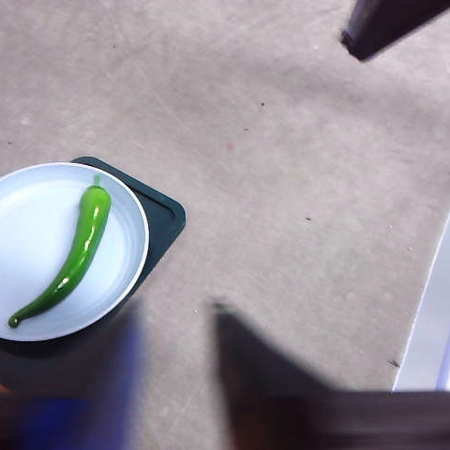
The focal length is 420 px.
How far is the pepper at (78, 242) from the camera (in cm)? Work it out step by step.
Real span ≈ 14.8 cm
Edge pixels: (35, 316), (108, 193)
Span in the image = sqrt((108 - 35)^2 + (316 - 193)^2) = 143 px
Distance from the camera = focal length * real span / span in the image = 420 * 14.8 / 143 = 43.5 cm
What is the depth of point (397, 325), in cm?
39.6
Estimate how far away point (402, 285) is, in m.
0.417
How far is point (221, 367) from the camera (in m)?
0.117
